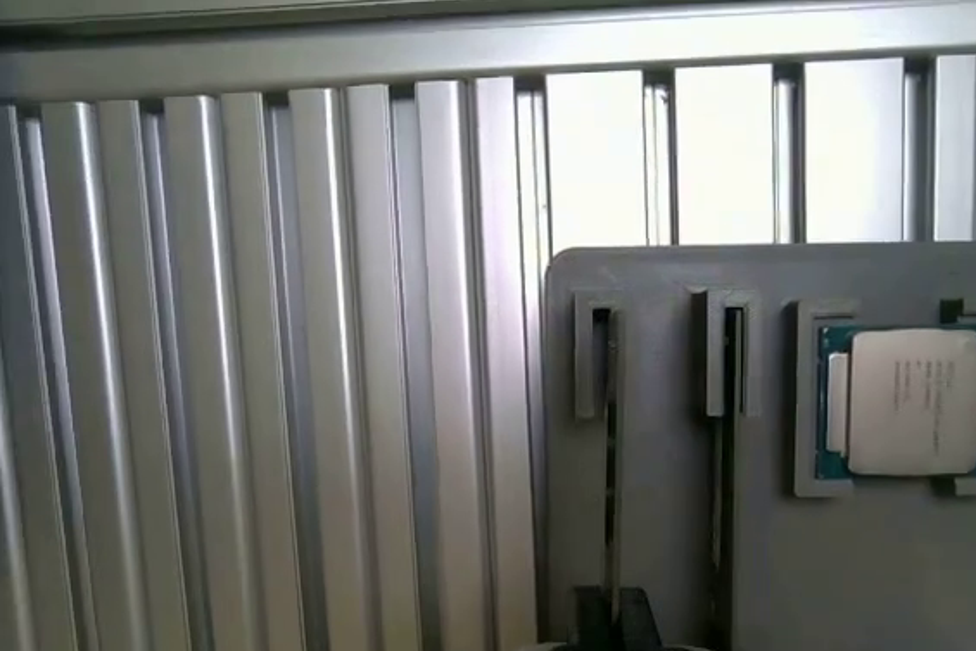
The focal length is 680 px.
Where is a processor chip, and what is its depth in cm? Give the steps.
Position in the image: (916, 379)
Edges: (912, 475), (917, 328)
Apparent span = √((917 − 912)² + (475 − 328)²) = 147 px
True span ≈ 4.2 cm
Depth = focal length × true span ÷ apparent span = 680 × 4.2 ÷ 147 = 19.4 cm
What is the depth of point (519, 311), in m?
0.216
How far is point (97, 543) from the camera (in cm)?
22.8
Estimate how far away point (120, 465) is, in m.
0.225
